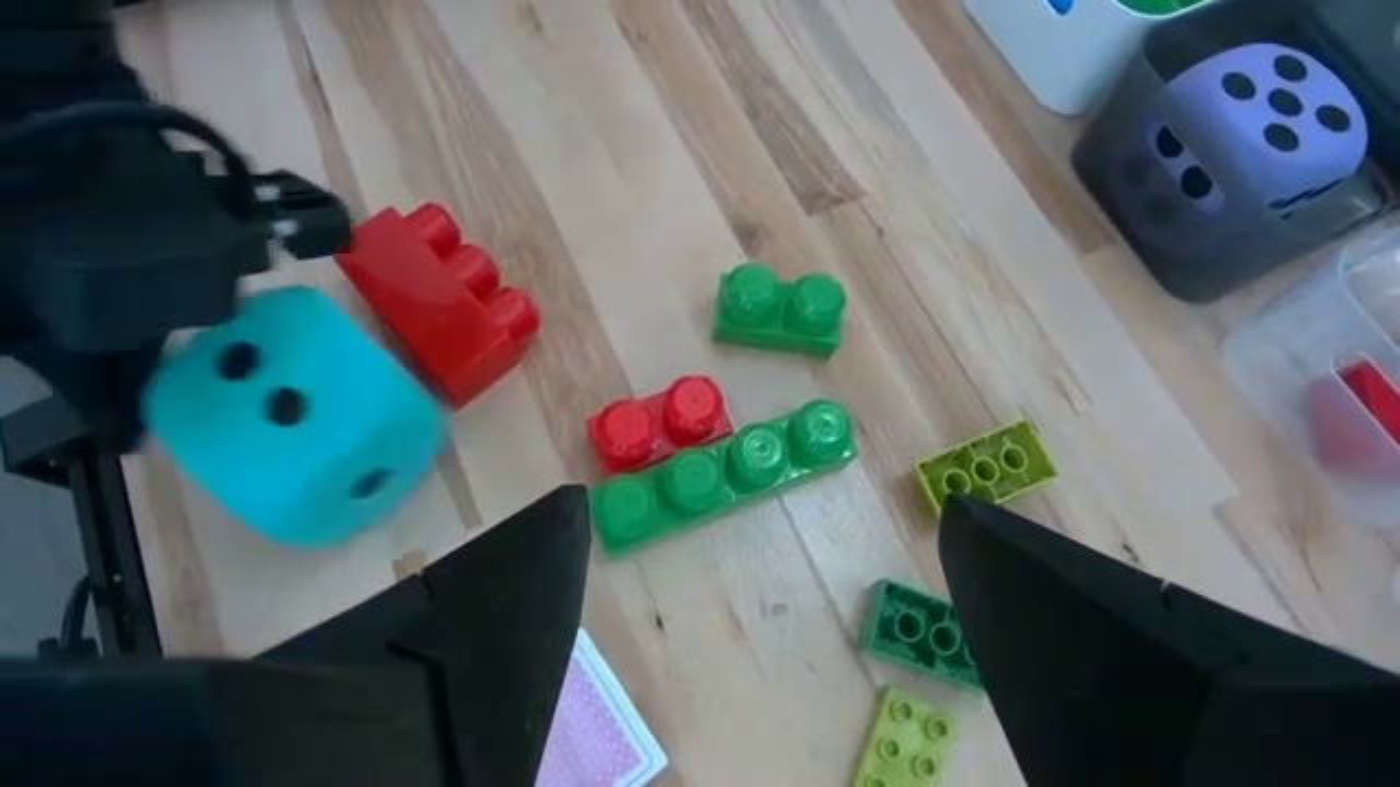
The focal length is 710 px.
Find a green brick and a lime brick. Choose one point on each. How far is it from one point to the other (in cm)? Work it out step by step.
Green brick: at (779, 451), depth ≈ 31.9 cm
Lime brick: at (998, 466), depth ≈ 33.6 cm
Gap in the image plane ≈ 10.6 cm
Depth gap = 33.6 - 31.9 = 1.7 cm
Distance = sqrt(gap in the image plane^2 + depth gap^2) = sqrt(10.6^2 + 1.7^2) = 10.7 cm
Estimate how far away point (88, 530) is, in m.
0.32
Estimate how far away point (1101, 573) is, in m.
0.08
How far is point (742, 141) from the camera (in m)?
0.42
